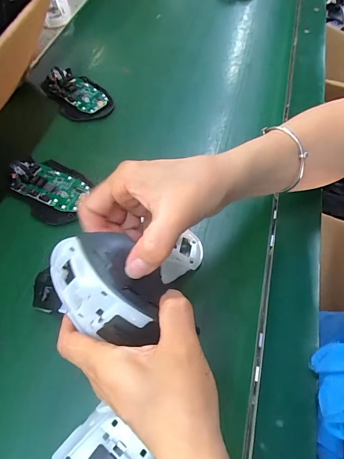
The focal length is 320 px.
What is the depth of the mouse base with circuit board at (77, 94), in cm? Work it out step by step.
Endpoints: (48, 74), (108, 116)
True span: about 10.5 cm
Span in pixels = sqrt((108 - 48)^2 + (116 - 74)^2) = 73 px
Distance from the camera = focal length * true span / span in pixels = 320 * 10.5 / 73 = 46.0 cm
